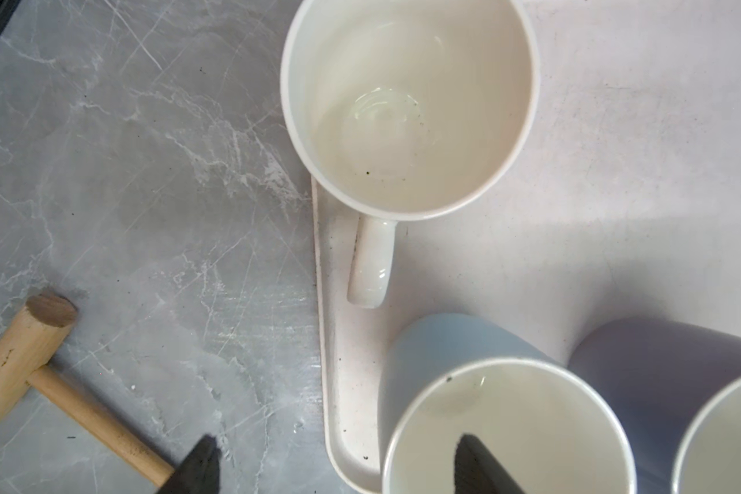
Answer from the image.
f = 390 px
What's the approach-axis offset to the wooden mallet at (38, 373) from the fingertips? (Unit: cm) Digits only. 11.3
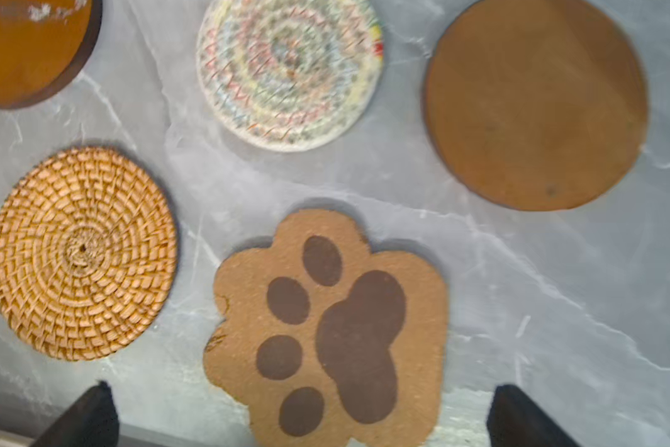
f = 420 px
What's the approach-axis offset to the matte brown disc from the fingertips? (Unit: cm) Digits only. 14.6
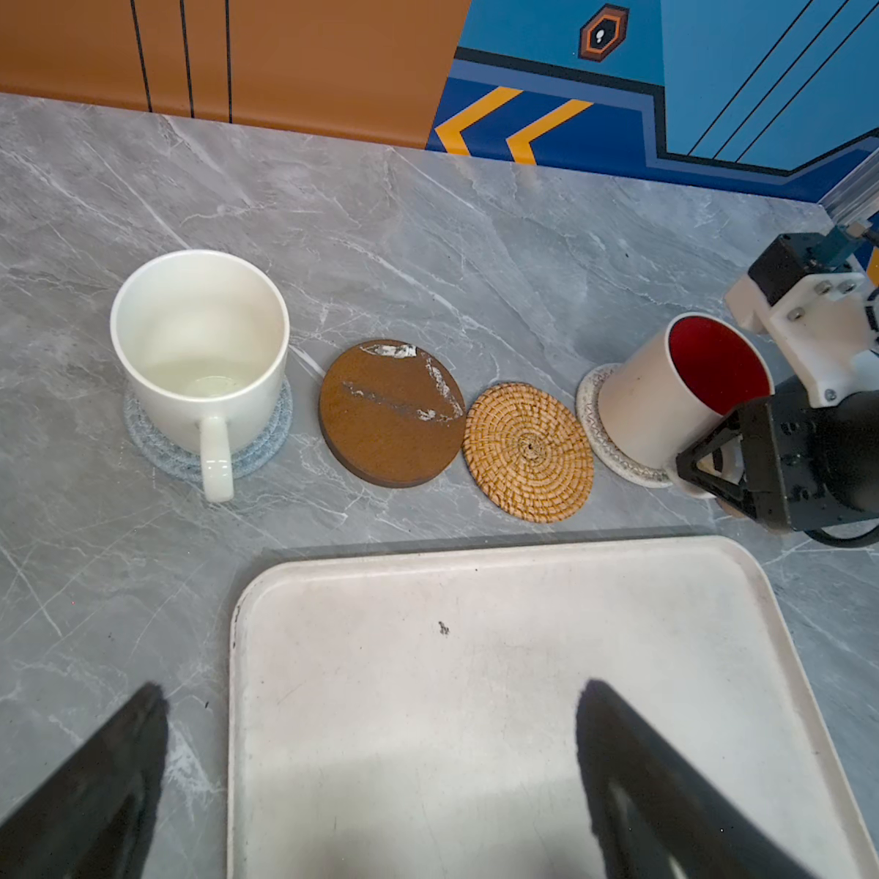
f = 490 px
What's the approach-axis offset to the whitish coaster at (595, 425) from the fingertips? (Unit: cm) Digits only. 29.3
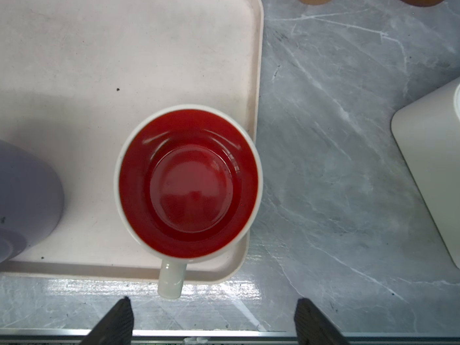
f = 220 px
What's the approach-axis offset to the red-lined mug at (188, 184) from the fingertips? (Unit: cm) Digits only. 8.4
